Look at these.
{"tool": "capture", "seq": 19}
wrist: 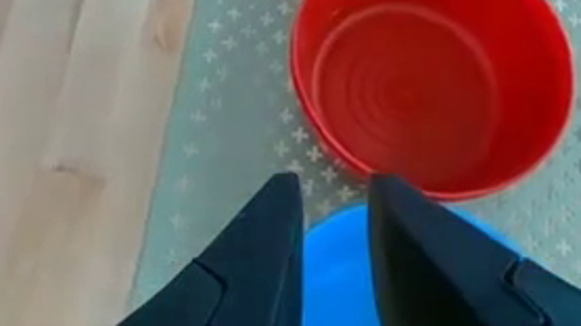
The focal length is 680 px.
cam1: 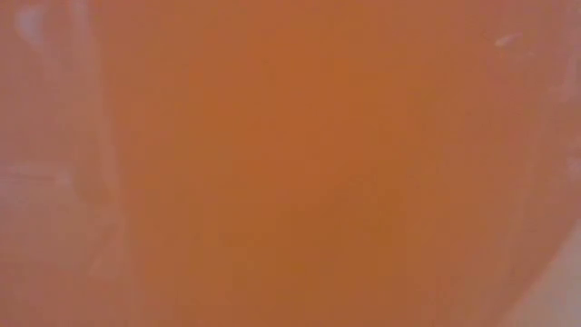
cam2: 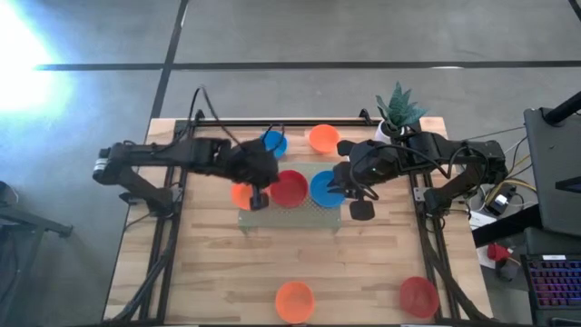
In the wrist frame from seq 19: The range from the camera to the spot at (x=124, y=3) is 18 in.
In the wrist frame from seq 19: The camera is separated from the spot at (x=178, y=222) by 12 in.
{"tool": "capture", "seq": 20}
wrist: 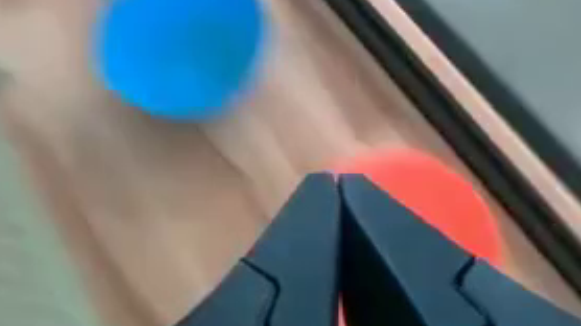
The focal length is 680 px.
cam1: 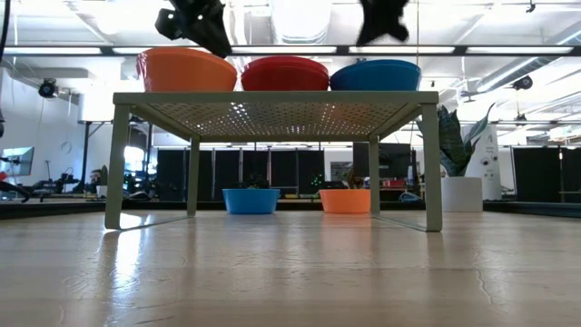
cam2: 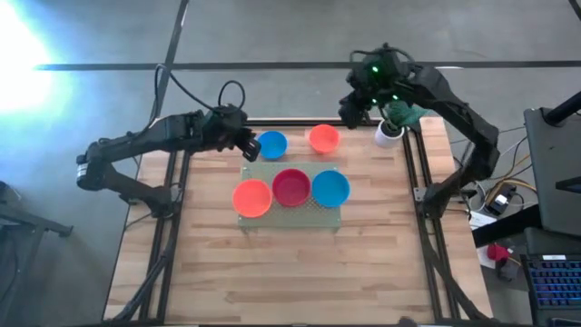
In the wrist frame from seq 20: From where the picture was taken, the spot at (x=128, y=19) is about 19 in away.
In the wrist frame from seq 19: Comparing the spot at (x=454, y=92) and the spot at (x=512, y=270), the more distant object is the spot at (x=454, y=92).
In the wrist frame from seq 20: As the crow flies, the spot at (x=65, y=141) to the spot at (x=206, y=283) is 6 in.
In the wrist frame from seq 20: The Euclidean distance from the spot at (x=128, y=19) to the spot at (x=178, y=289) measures 8 in.
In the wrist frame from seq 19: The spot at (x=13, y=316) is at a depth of 16 in.
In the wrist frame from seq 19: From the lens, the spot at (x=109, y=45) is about 18 in away.
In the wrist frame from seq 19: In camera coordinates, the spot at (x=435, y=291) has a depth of 3 in.
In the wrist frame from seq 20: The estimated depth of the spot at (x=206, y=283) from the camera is 18 in.
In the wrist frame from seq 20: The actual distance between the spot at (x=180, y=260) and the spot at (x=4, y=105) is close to 7 in.
